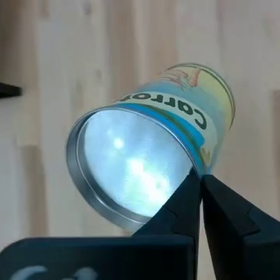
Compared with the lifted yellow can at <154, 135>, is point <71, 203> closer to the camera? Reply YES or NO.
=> NO
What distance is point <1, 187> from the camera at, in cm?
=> 35 centimeters or so.
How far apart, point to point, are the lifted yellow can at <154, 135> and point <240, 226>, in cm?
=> Roughly 7 centimeters in a straight line.
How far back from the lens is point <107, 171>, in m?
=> Approximately 0.13 meters.
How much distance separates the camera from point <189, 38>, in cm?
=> Around 26 centimeters.
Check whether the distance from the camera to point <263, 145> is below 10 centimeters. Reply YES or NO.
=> NO
